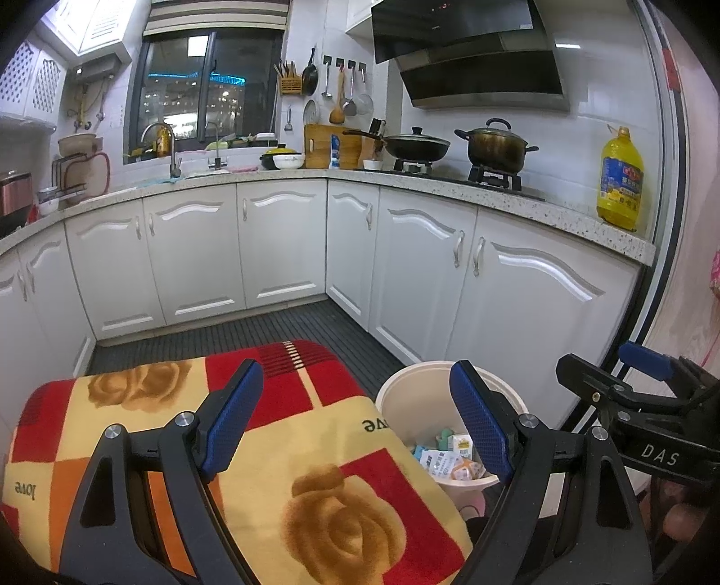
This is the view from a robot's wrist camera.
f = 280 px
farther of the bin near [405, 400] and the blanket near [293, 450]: bin
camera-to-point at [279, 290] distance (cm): 146
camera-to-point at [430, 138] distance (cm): 104
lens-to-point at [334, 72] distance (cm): 131
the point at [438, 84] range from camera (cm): 106
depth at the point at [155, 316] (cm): 113
